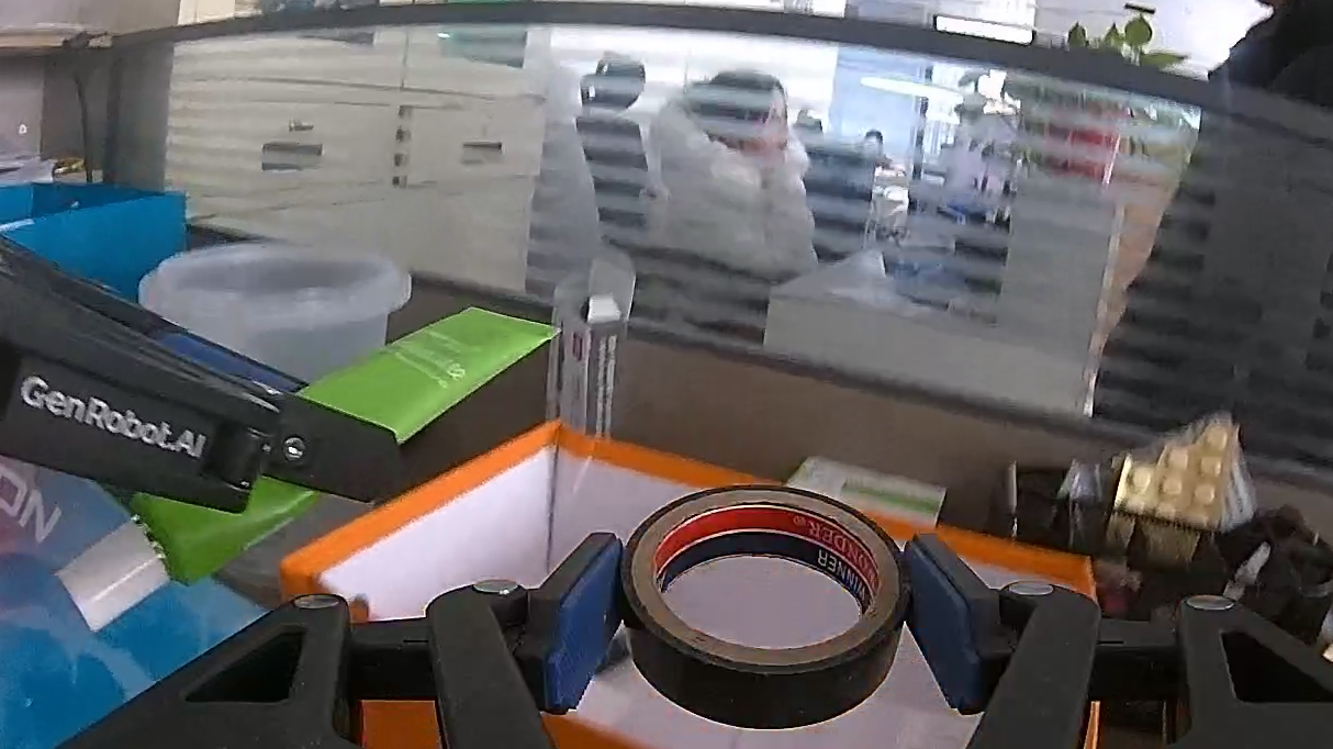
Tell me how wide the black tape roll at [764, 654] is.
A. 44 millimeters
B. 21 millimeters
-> A
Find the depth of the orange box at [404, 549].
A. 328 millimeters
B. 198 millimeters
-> A
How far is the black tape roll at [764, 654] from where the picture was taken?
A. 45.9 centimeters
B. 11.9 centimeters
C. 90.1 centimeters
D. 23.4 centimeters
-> B
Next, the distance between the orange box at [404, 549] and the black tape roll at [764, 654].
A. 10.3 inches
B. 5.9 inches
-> A
